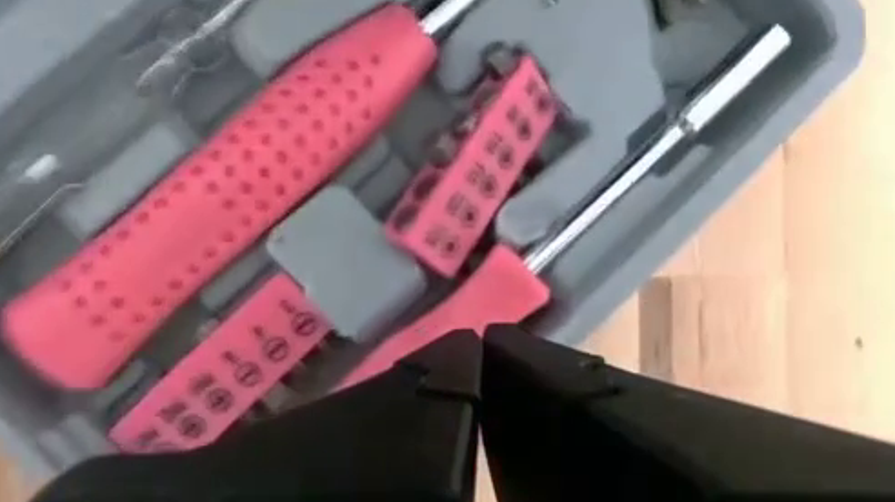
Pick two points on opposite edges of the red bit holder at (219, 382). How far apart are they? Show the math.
Real size ≈ 1.7 cm
Opposite edges: (193, 350), (249, 410)
Apparent size = √((249 - 193)² + (410 - 350)²) = 82 px
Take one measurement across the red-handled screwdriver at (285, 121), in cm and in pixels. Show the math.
Real size ≈ 2.2 cm
Opposite edges: (261, 93), (330, 174)
Apparent size = √((330 - 261)² + (174 - 93)²) = 106 px
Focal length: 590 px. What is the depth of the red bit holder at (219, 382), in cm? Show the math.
Depth = focal length × real size / apparent size = 590 × 1.7 / 82 = 12.2 cm
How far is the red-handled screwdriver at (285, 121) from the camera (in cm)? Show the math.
Depth = focal length × real size / apparent size = 590 × 2.2 / 106 = 12.2 cm
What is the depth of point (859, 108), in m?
0.163
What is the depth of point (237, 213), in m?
0.125
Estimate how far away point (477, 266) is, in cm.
13.3
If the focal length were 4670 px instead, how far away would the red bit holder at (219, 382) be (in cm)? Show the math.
Depth = focal length × real size / apparent size = 4670 × 1.7 / 82 = 96.8 cm
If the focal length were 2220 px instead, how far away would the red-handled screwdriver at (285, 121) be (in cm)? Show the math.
Depth = focal length × real size / apparent size = 2220 × 2.2 / 106 = 46.1 cm
